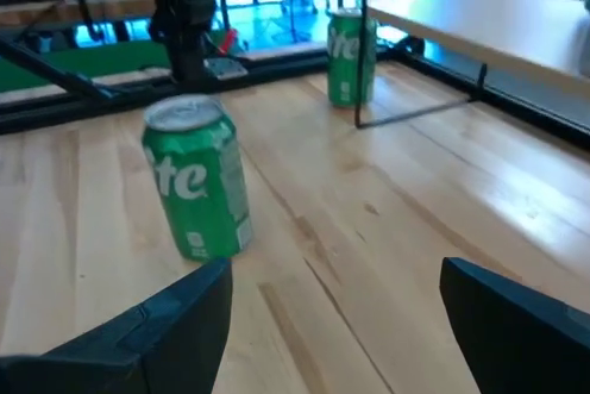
Estimate the left/right move needed to align the gripper with the green can located at (189, 132).
a) 89 millimeters left
b) 89 millimeters right
Answer:
a) 89 millimeters left
Along the gripper's pointing direction, would the green can located at (189, 132) lie beyond a 80 millimeters advance?
a) No
b) Yes
Answer:
b) Yes
